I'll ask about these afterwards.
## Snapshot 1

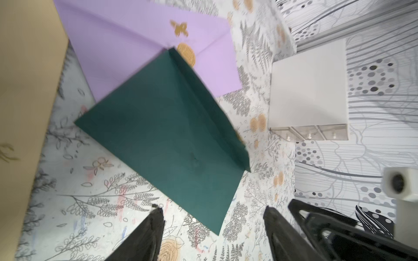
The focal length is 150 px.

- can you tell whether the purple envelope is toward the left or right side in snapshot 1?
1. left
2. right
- 1. left
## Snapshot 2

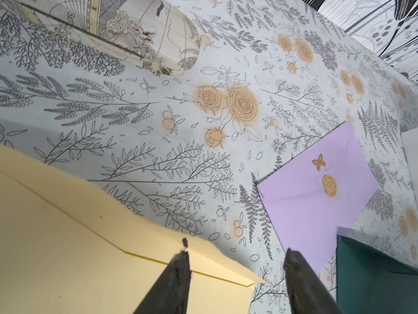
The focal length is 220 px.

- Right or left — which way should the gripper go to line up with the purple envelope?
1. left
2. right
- 2. right
